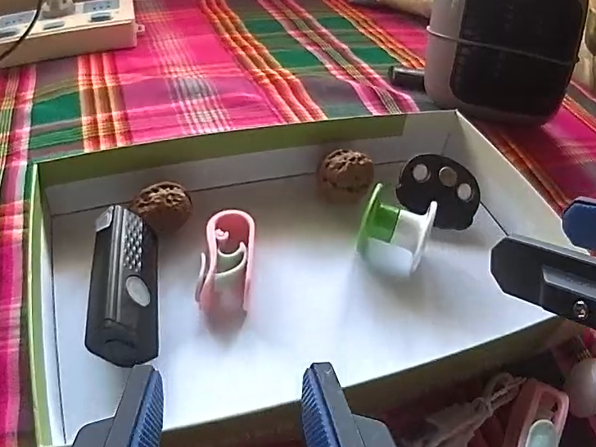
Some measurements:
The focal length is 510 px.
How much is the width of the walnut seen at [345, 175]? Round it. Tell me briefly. Side to side, the width of the walnut seen at [345, 175] is about 1 inch.
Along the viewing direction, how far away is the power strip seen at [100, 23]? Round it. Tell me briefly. The power strip seen at [100, 23] has a depth from the camera of 15 inches.
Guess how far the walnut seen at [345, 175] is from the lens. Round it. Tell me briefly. The distance between the lens and the walnut seen at [345, 175] is 10 inches.
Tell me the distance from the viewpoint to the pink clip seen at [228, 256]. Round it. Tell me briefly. Along the camera's viewing axis, the pink clip seen at [228, 256] is 8 inches out.
